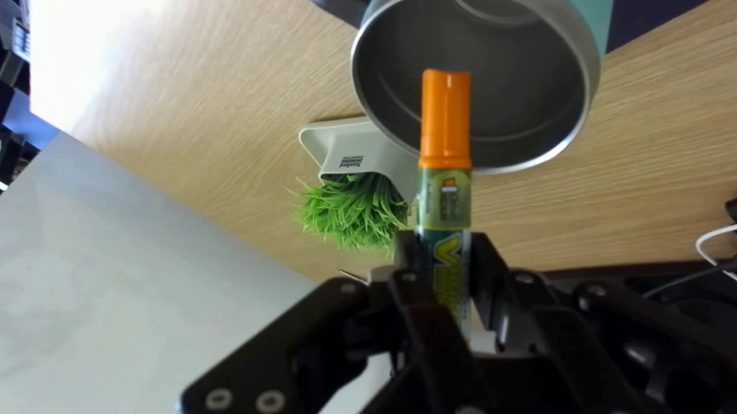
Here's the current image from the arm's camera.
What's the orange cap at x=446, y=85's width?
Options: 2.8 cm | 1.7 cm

1.7 cm

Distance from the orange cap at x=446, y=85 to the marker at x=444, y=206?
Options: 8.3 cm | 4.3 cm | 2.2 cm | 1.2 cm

4.3 cm

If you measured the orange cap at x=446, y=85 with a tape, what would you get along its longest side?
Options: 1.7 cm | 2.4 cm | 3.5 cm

3.5 cm

